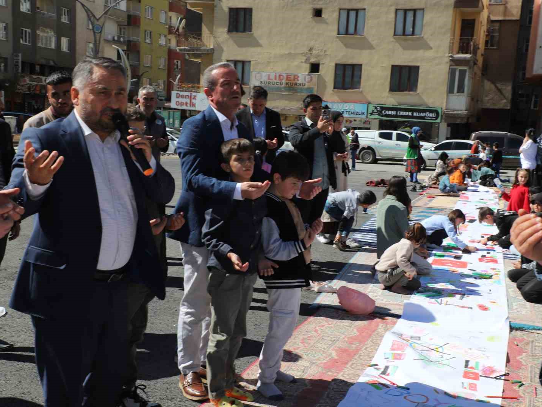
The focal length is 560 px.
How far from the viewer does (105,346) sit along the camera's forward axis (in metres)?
2.87

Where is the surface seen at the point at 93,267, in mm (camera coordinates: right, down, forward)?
(-842, 301, 2675)

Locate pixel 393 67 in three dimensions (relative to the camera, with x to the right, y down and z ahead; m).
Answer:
(7.40, -8.25, 33.99)

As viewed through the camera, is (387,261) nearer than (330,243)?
Yes

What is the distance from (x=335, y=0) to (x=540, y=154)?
76.3 ft

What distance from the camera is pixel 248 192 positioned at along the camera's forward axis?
132 inches

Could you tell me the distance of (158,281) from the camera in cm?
298

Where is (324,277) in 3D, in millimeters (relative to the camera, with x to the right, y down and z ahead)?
(654, 915, 6925)

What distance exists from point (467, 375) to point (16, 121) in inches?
1146

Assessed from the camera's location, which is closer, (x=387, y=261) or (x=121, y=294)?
(x=121, y=294)

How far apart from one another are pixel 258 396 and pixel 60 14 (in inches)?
2020

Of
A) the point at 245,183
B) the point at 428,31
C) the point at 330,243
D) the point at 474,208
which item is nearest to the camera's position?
the point at 245,183

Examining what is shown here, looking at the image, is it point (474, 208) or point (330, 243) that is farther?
point (474, 208)

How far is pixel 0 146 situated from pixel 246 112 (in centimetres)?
236

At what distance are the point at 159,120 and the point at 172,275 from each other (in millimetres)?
1831

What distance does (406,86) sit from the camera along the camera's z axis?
33.8 meters

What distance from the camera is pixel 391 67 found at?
111 feet

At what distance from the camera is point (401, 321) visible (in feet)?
17.3

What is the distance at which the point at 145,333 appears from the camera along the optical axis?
4880mm

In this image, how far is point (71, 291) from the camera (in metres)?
2.64

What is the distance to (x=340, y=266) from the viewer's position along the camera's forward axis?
7495 millimetres

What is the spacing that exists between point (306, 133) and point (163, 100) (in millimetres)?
50955

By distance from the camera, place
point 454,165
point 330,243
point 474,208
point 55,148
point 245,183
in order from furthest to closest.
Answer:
point 454,165
point 474,208
point 330,243
point 245,183
point 55,148
